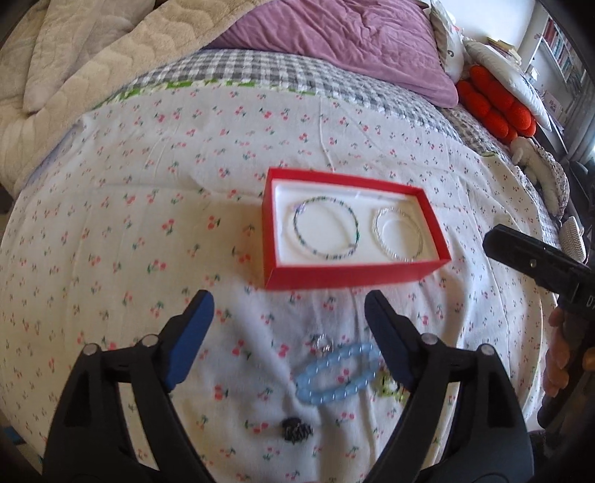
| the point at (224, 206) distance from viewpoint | 22 centimetres. |
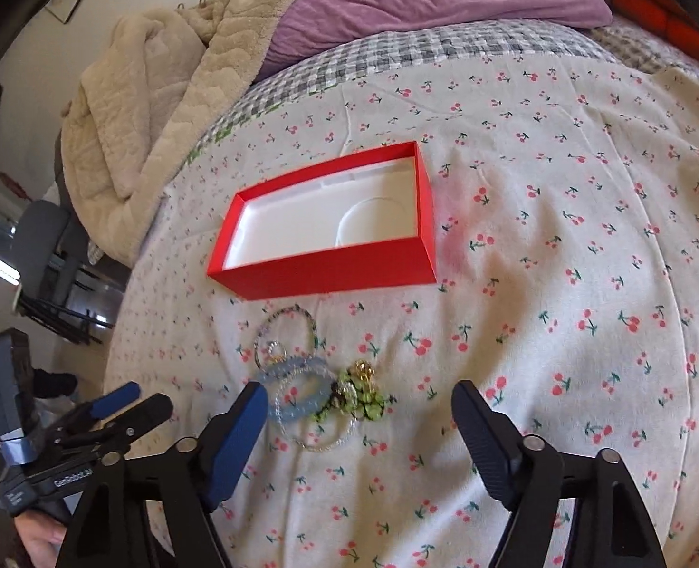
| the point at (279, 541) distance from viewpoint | 15 centimetres. |
